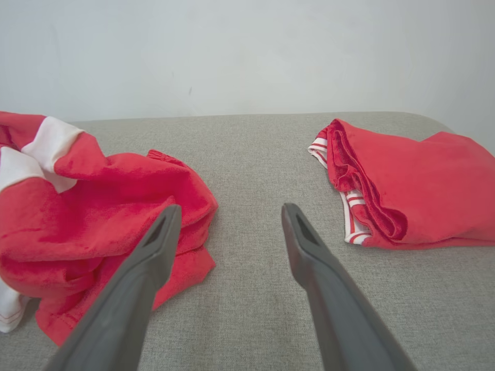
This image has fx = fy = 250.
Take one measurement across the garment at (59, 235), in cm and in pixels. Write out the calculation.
Real size ≈ 14.7 cm
Edge pixels: (44, 331), (77, 128)
Size in the image = √((77 - 44)² + (331 - 128)²) = 206 px
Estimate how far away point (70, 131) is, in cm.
18.4
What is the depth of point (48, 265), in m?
0.140
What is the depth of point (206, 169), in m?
0.298
